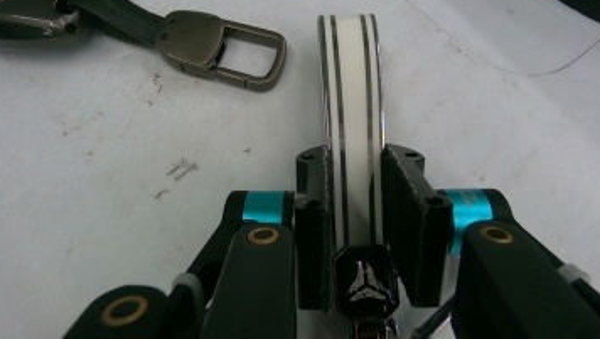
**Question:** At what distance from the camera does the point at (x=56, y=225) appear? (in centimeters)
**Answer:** Roughly 11.3 cm from the viewpoint.

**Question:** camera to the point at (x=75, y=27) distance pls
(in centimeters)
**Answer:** Estimated at 11.9 cm.

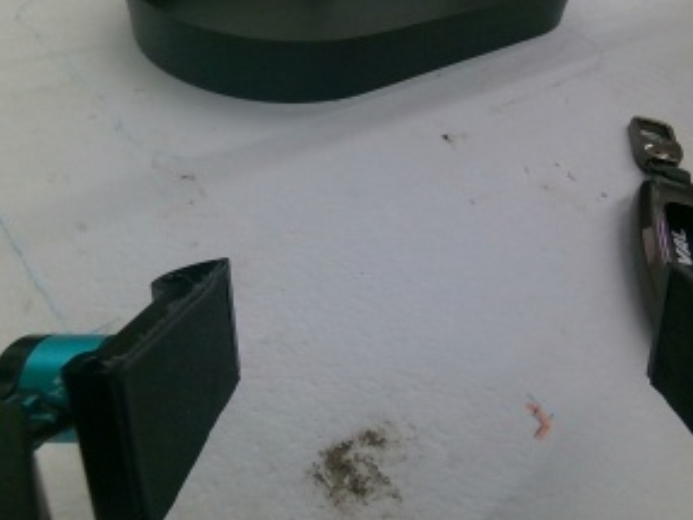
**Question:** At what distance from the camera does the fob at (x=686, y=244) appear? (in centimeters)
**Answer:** Roughly 19.0 cm from the viewpoint.

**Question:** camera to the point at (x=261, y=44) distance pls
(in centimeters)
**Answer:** Estimated at 22.6 cm.

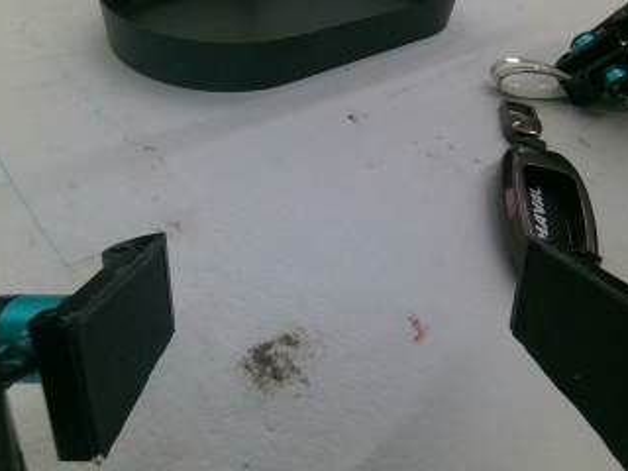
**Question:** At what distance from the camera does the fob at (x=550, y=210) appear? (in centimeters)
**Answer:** Roughly 20.5 cm from the viewpoint.

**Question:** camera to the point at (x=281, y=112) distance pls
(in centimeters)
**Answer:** Estimated at 24.8 cm.

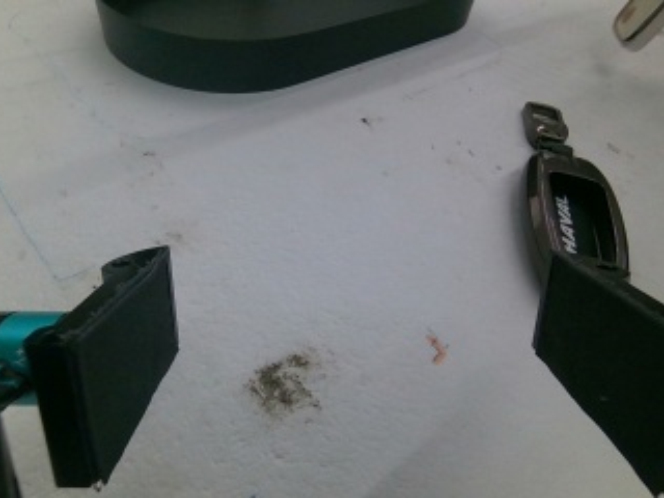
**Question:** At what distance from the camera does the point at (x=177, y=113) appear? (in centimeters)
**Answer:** Roughly 23.1 cm from the viewpoint.

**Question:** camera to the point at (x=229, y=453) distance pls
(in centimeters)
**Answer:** Estimated at 12.9 cm.

